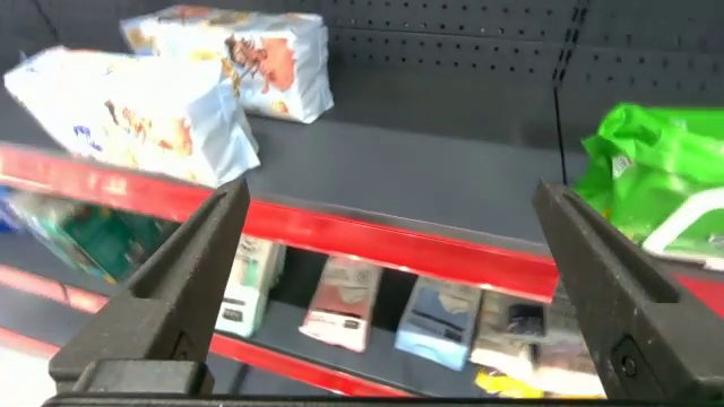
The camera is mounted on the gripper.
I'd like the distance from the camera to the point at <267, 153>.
40.9 cm
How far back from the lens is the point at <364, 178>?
36.8 cm
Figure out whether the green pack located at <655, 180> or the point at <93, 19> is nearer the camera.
the green pack located at <655, 180>
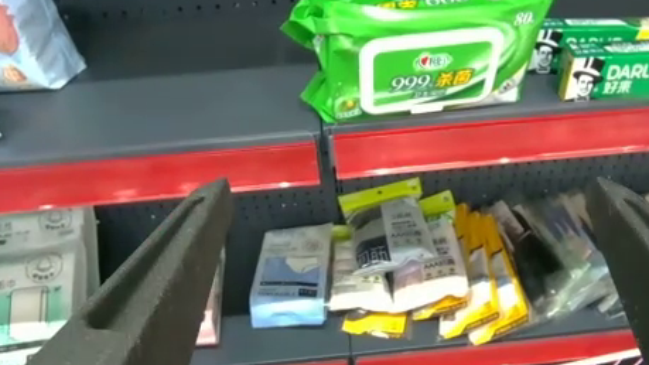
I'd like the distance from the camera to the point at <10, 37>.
49.8 cm
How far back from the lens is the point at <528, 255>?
70.7 cm
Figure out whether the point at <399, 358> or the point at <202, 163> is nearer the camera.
the point at <202, 163>
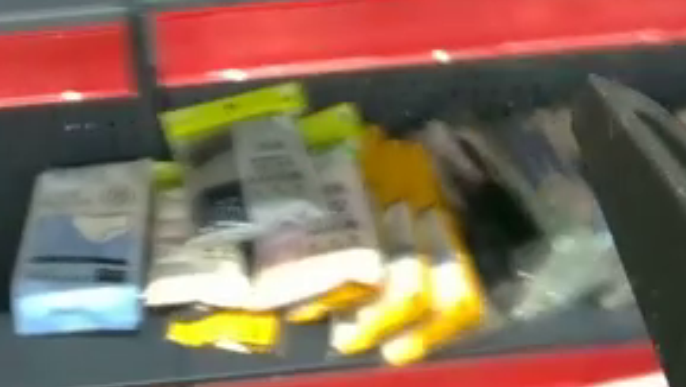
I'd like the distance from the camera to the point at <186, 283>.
71.3 cm
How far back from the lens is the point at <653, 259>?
11.5 cm
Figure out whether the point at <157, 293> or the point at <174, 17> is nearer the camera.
the point at <174, 17>
